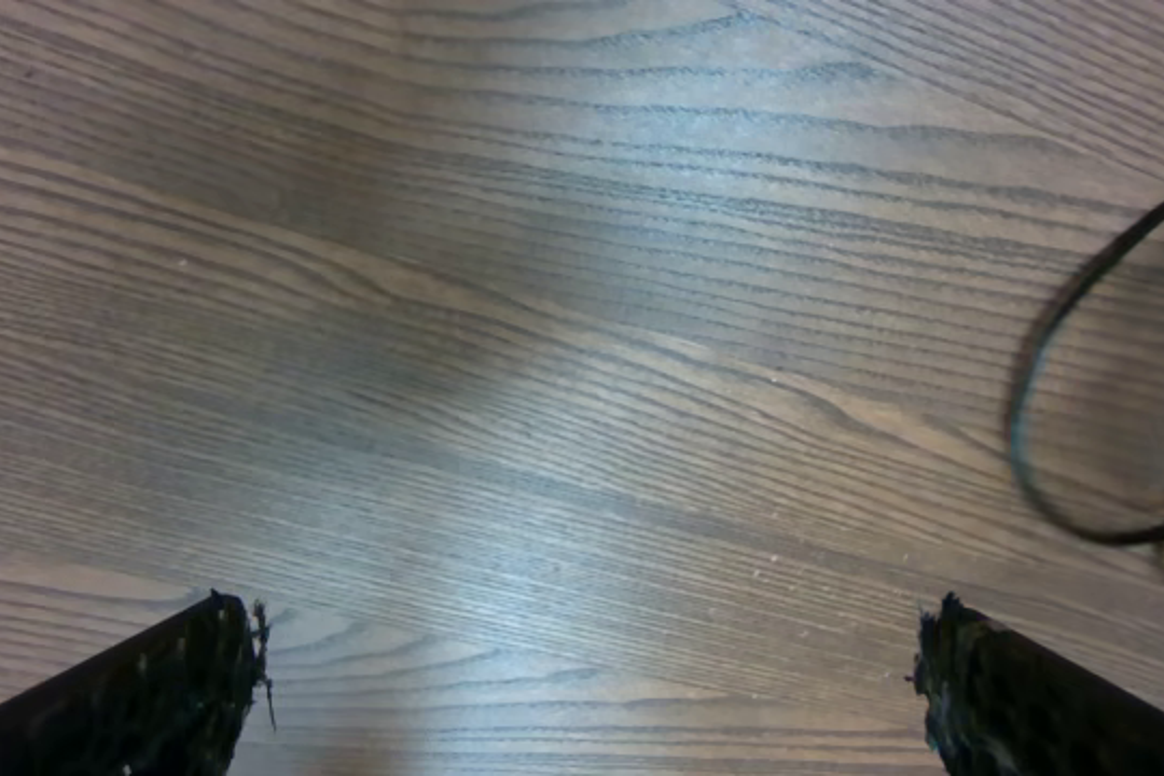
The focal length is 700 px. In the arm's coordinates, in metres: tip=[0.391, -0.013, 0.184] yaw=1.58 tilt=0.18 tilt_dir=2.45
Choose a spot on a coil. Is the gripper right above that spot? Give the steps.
Coil: pixel (1083, 367)
Where the gripper would land: (540, 325)
Error right in the image: about 0.238 m
Error up in the image: about -0.023 m
Image right, in the arm's axes = (cos(yaw), sin(yaw)) = (cos(1.58), sin(1.58)) = (-0.009, 1.000)
Image up, in the arm's axes = (-sin(yaw), cos(yaw)) = (-1.000, -0.009)
Move = error right * image right + error up * image up = 0.238 * (-0.009, 1.000) + (-0.023) * (-1.000, -0.009) = (0.021, 0.238) m
Goal = tip + move = (0.391, -0.013) + (0.021, 0.238) = (0.412, 0.225) m
Length of the move = sqrt(0.021^2 + 0.238^2) = 0.239 m
Lined up (within 0.02 m)? 0.239 >= 0.02, so no
